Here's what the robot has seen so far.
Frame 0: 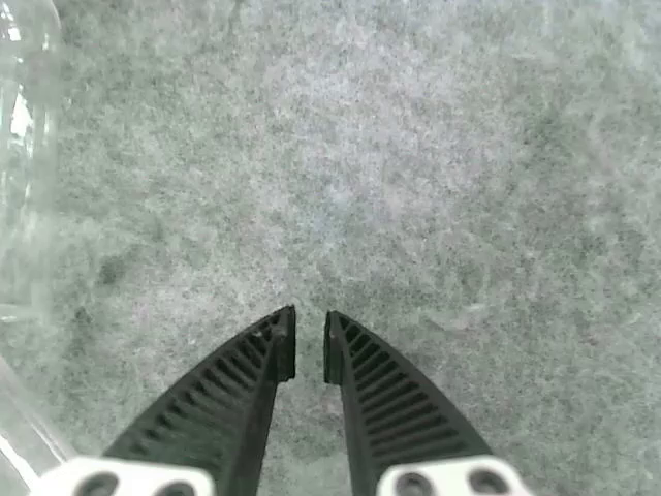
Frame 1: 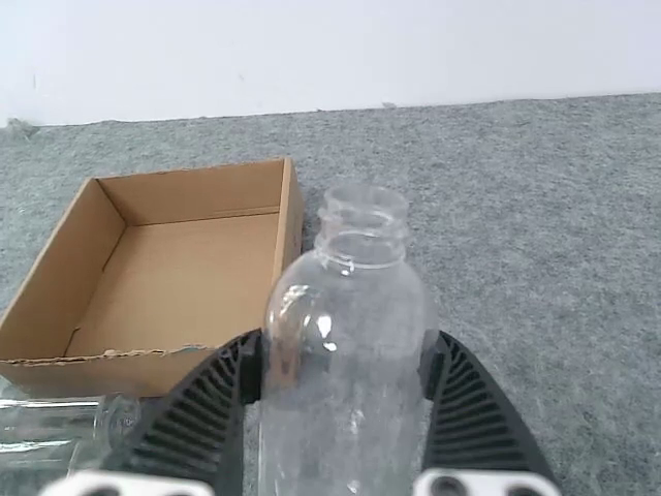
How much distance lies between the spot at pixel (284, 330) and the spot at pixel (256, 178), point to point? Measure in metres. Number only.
0.237
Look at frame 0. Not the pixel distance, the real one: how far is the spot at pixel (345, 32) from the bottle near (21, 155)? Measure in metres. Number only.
0.112
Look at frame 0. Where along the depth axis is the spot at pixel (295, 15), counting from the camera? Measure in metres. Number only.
0.158
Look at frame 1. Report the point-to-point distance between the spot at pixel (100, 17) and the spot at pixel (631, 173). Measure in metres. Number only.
0.467
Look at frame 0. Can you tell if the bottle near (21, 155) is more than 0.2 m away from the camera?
Nope
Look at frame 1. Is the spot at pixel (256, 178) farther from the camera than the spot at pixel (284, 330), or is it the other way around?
spot at pixel (256, 178)
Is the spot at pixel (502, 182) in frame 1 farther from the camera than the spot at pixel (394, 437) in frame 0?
Yep
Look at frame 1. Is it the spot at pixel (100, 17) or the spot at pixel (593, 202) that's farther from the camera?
spot at pixel (100, 17)
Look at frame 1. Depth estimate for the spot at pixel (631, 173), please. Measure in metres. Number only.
0.346
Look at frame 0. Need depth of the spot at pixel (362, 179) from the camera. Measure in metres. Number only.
0.152
